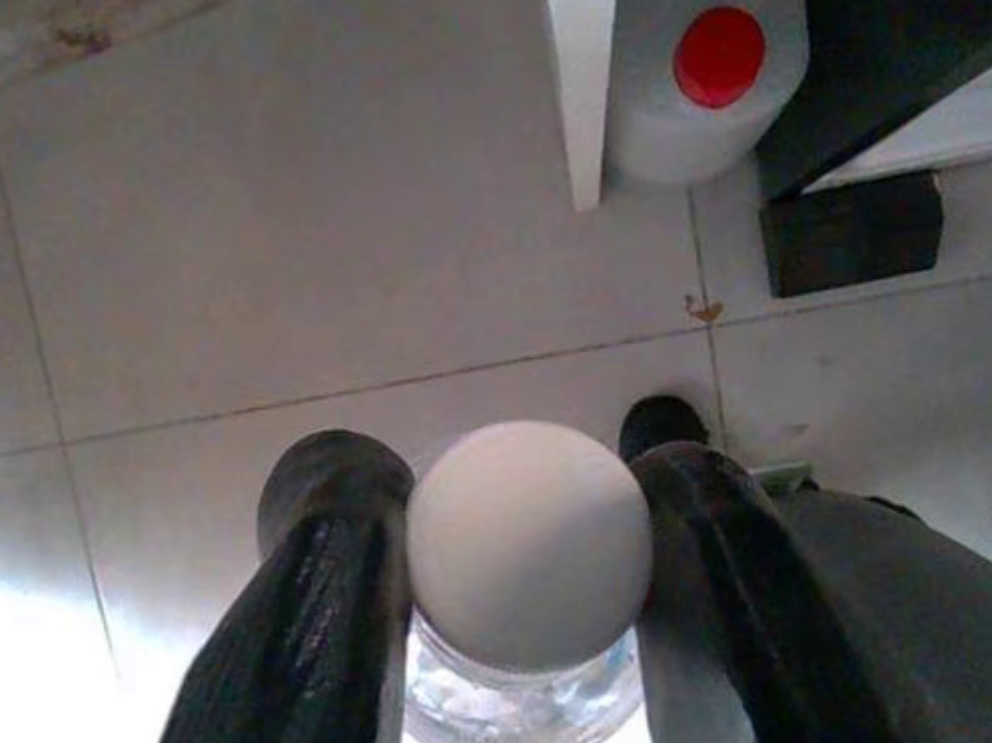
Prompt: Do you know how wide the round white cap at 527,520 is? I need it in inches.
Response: 1.0 in.

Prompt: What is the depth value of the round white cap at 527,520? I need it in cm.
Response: 8.5 cm.

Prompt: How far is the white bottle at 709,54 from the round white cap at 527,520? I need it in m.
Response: 0.407 m.

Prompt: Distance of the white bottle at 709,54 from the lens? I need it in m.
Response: 0.416 m.

